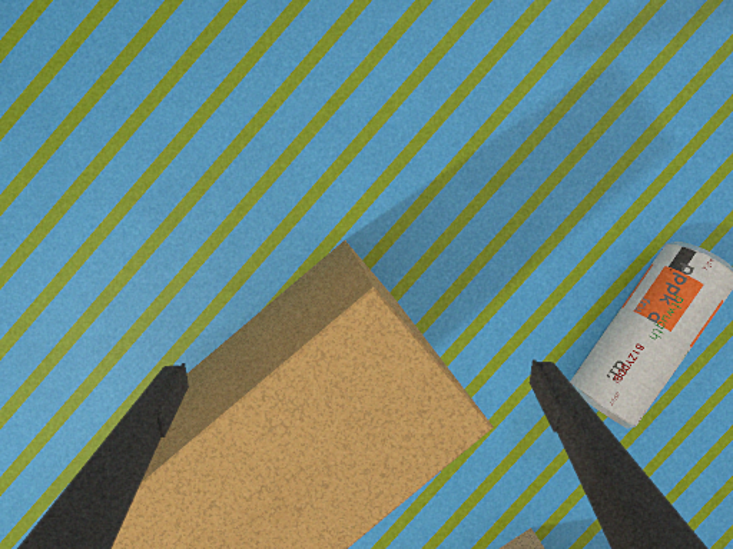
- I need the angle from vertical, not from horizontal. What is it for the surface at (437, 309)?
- ~90 degrees
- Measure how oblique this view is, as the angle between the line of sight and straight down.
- ~8 degrees
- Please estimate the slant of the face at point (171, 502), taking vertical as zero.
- ~90 degrees
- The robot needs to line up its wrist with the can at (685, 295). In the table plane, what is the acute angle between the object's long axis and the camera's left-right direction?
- ~57 degrees
